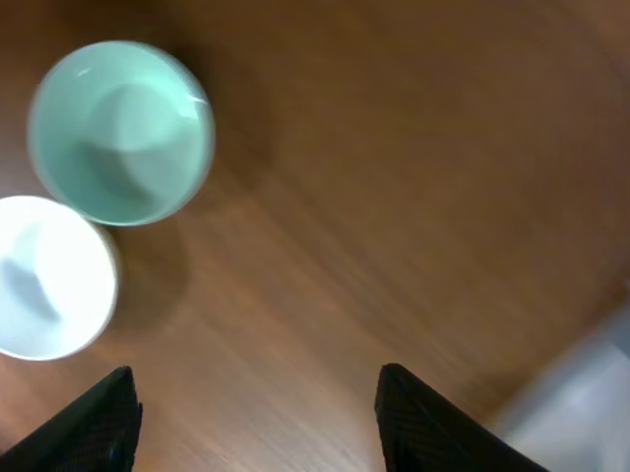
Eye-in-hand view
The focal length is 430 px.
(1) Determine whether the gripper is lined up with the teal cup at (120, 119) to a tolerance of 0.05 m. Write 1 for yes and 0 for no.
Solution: 0
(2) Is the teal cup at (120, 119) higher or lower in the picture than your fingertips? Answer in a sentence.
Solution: The teal cup at (120, 119) is higher in the picture.
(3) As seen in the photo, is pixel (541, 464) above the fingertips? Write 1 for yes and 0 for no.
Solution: 0.
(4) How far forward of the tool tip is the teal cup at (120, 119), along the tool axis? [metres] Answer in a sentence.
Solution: The approach-axis offset between the TCP and the teal cup at (120, 119) is 0.260 m.
